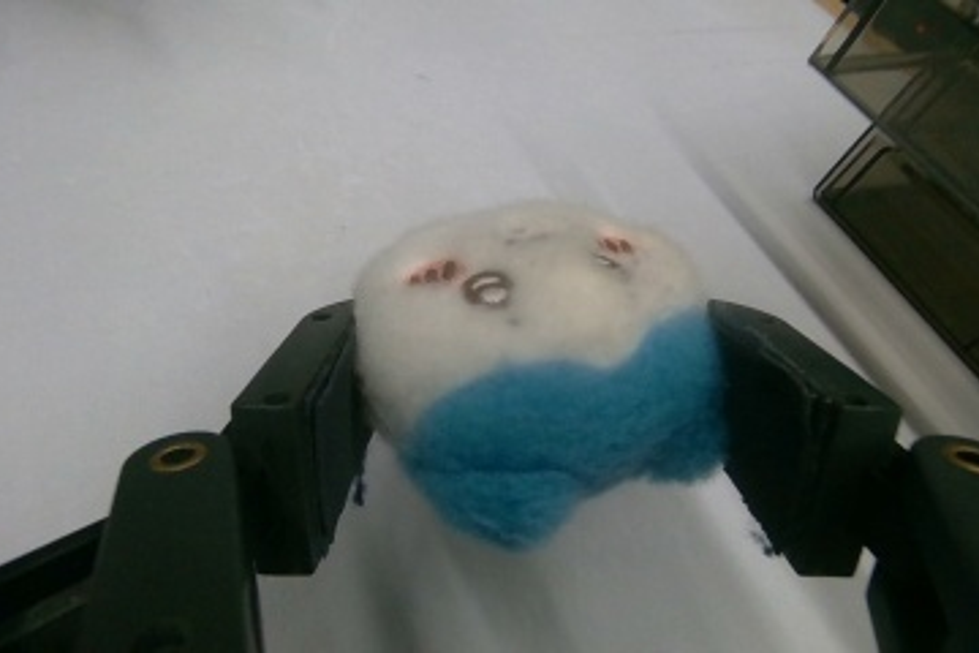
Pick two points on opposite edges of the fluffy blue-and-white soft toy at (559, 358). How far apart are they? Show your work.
Physical size ≈ 5.2 cm
Opposite edges: (377, 420), (702, 311)
Size in pixels = √((702 - 377)² + (420 - 311)²) = 343 px
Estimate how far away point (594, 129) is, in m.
0.23
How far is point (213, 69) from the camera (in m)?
0.20
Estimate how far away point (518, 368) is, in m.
0.08
